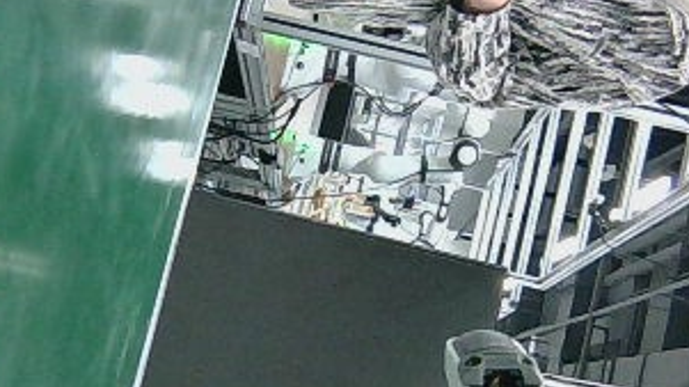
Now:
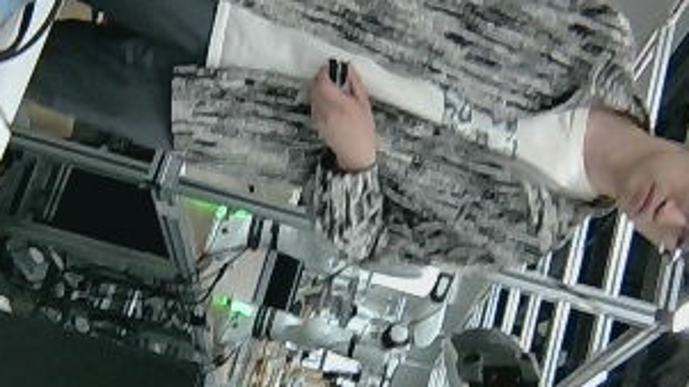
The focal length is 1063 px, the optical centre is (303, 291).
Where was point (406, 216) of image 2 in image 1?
[534, 52]
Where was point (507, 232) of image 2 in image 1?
[644, 65]
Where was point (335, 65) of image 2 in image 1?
out of view
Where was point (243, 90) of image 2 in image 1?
out of view
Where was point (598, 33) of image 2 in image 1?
out of view
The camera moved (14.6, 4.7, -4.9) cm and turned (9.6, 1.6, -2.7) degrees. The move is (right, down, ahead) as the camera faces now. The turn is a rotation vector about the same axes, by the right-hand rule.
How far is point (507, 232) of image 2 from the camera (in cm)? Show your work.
Match in image 1: (644, 65)
Lens distortion: small
With the camera's turn undone = (644, 65) rotated by (-9.6, -1.6, 2.7) degrees = (611, 263)
Disparity in x = 611 - 507 = 104 px
Pixels from centre = 611 - 303 = 308 px
Depth = (focal length * move right - pixels from centre * move ahead) / disparity = (1063 * 14.6 - 308 * (-4.9)) / 104 = (15519.8 - (-1509.2)) / 104 = 17029 / 104 = 163.7 cm
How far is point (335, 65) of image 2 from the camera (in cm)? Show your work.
Match in image 1: out of view, so can't triangulate
Estimated depth ≈ 147.1 cm
